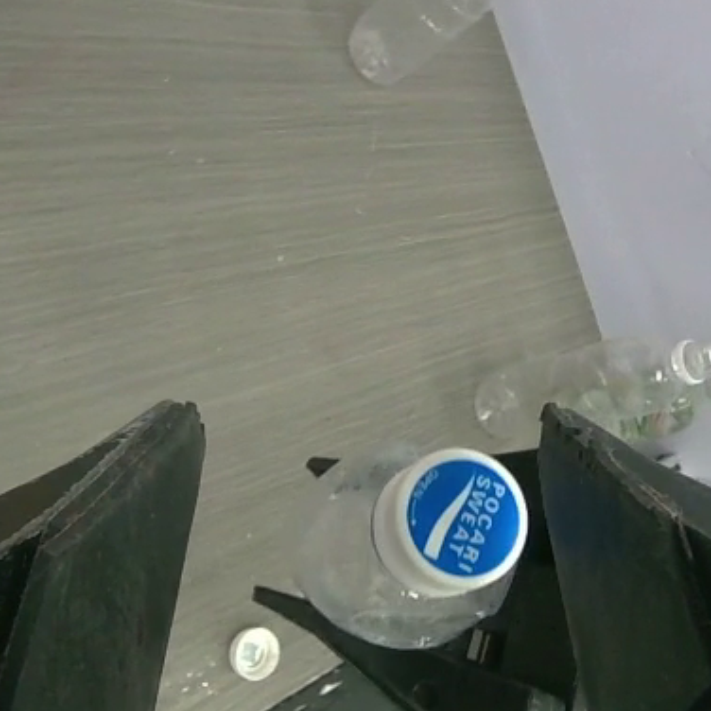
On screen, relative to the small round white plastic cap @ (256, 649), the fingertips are higher.
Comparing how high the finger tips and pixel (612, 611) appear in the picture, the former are higher.
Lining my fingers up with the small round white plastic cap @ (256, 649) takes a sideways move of 3in left.
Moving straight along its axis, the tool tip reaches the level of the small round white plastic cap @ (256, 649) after 3in.
